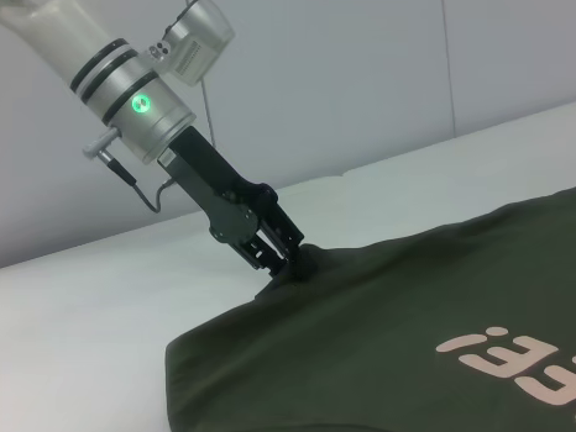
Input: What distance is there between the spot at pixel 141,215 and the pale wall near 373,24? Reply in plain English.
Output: The distance separating the spot at pixel 141,215 and the pale wall near 373,24 is roughly 41.5 centimetres.
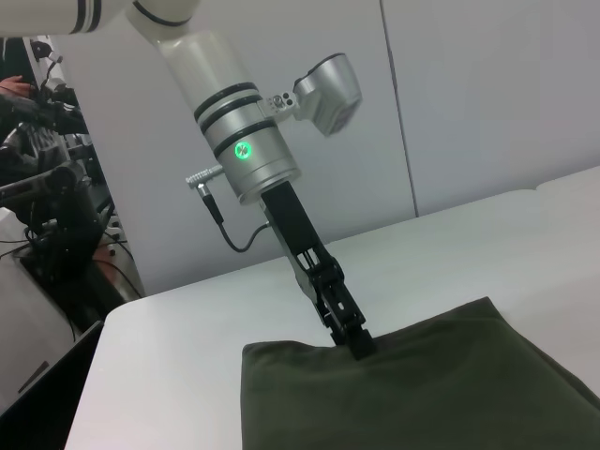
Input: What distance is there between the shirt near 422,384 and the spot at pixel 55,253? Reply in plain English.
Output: The distance separating the shirt near 422,384 and the spot at pixel 55,253 is roughly 140.6 centimetres.
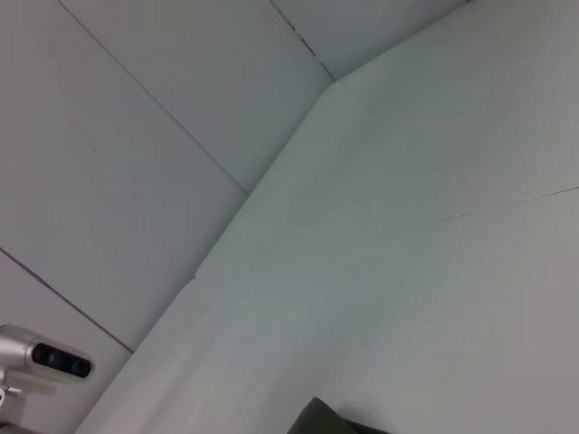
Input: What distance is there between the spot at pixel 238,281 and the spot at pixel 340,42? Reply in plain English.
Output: The distance separating the spot at pixel 238,281 and the spot at pixel 340,42 is roughly 65.3 centimetres.
